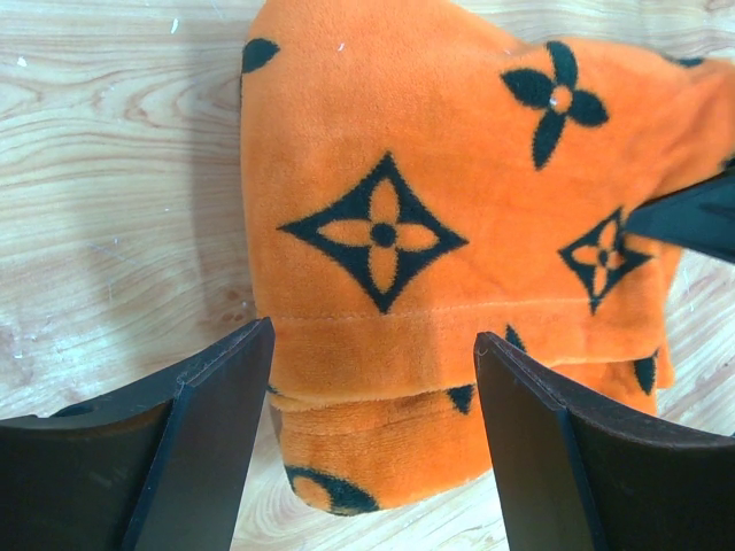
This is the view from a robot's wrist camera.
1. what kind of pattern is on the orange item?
It has dark four-petal flower and pointed diamond motifs.
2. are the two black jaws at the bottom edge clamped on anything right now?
no, they're open
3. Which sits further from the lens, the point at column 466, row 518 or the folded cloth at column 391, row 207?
the point at column 466, row 518
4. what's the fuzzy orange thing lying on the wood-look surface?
It's a folded plush cloth, like a towel or small blanket.
